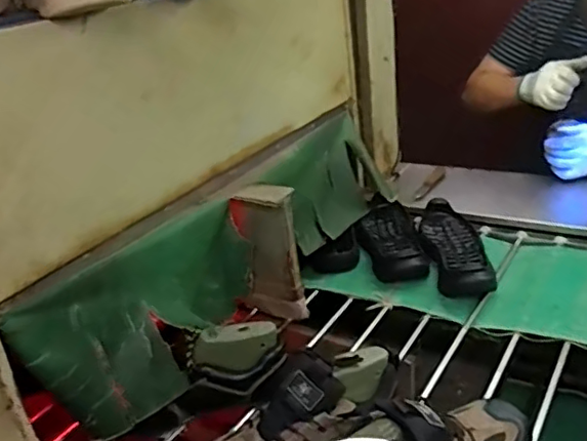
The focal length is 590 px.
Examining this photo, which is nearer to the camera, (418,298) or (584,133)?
(418,298)

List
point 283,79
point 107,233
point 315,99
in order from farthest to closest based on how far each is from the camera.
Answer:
point 315,99 > point 283,79 > point 107,233

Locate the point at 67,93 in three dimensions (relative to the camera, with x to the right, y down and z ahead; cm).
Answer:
(-24.3, -13.6, 63.5)

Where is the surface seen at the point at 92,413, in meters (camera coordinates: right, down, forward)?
(-0.244, 0.234, 0.718)

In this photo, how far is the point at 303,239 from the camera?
108.2cm

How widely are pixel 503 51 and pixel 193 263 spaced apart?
1.038 metres

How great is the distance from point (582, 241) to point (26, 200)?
94.7 cm

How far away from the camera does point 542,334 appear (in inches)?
34.35

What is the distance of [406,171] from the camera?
1399 mm

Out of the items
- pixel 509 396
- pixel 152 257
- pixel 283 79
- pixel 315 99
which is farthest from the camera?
pixel 509 396

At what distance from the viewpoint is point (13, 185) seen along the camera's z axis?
0.595m

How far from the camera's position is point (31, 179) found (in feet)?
2.008

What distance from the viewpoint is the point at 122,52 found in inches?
27.84

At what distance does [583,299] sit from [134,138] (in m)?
0.719

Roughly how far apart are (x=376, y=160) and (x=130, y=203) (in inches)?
26.59

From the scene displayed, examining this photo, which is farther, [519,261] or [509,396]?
[509,396]

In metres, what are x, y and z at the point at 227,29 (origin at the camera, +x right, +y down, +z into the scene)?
(-0.094, -0.275, 0.852)

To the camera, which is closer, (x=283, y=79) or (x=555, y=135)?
(x=283, y=79)

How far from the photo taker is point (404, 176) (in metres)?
1.365

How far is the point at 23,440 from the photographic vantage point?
0.631 meters

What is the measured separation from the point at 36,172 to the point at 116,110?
0.132 metres

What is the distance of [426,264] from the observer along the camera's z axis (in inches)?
39.07

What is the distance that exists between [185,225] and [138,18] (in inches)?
10.90
